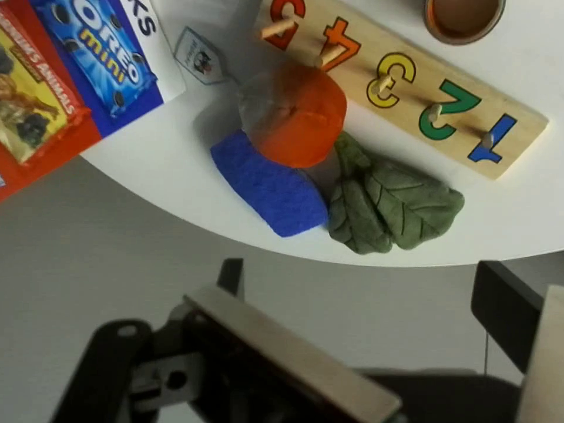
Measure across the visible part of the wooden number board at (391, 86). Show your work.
True size ≈ 5.5 cm
Edges: (376, 114), (415, 45)
Size in the image = √((415 - 376)² + (114 - 45)²) = 79 px
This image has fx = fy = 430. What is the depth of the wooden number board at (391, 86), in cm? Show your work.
Distance = focal length · true size / size in the image = 430 · 5.5 / 79 = 29.9 cm
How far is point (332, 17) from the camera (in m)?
0.30
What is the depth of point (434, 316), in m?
0.82
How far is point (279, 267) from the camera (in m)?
0.84
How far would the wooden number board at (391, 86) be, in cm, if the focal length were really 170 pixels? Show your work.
Distance = focal length · true size / size in the image = 170 · 5.5 / 79 = 11.8 cm
